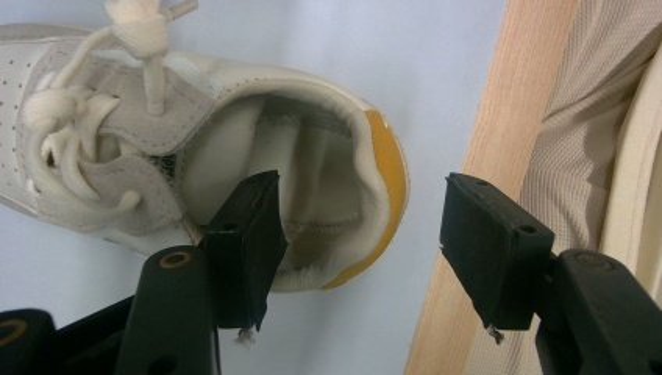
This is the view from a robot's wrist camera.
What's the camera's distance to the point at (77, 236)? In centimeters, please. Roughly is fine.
Estimated at 15cm.
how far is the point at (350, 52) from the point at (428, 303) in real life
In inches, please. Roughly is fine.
About 5in apart.
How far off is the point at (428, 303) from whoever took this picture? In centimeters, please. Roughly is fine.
Close to 17cm.
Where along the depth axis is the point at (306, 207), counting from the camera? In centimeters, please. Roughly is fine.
14cm, roughly.
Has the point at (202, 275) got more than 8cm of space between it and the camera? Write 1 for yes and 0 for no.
0
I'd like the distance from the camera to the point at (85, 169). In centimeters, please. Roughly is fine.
Estimated at 9cm.
